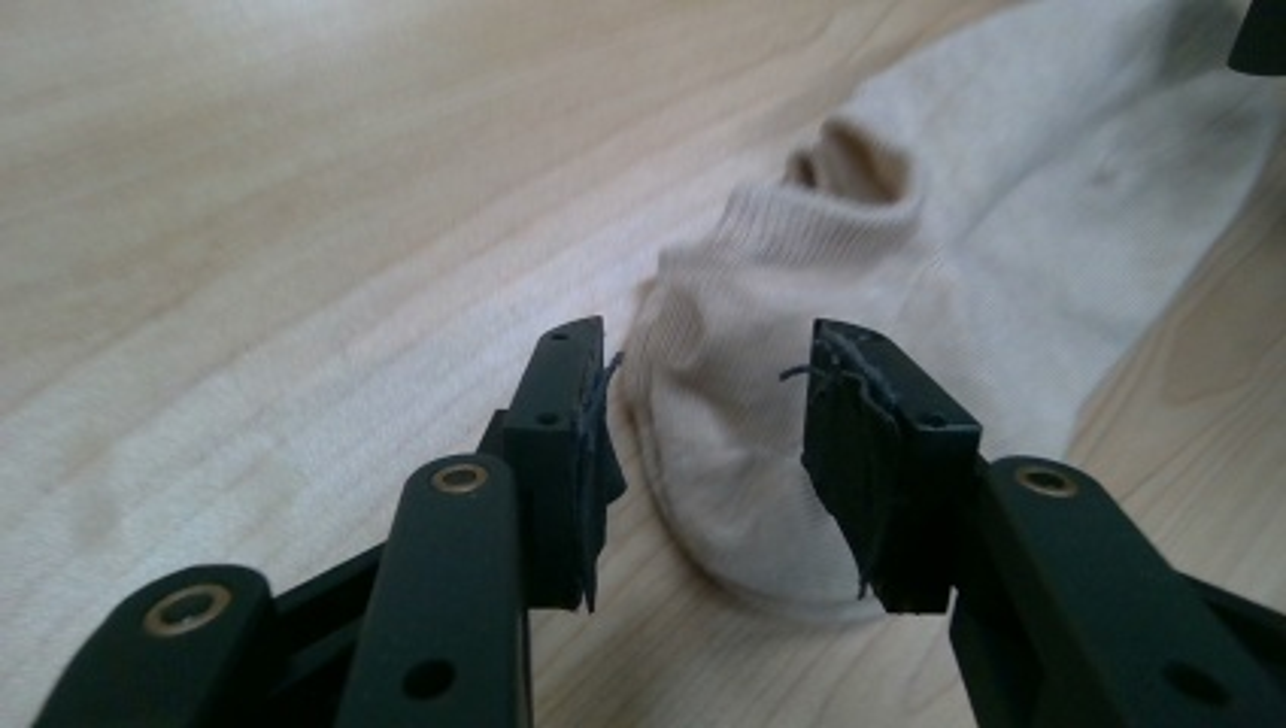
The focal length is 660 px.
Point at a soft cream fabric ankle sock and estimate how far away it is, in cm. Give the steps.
Pixel: (993, 219)
Edges: (826, 124), (1075, 418)
Apparent size = √((1075 − 826)² + (418 − 124)²) = 385 px
True size ≈ 8.8 cm
Distance = focal length × true size ÷ apparent size = 660 × 8.8 ÷ 385 = 15.1 cm
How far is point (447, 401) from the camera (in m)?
0.12
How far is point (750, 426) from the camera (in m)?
0.11
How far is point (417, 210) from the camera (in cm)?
12.5
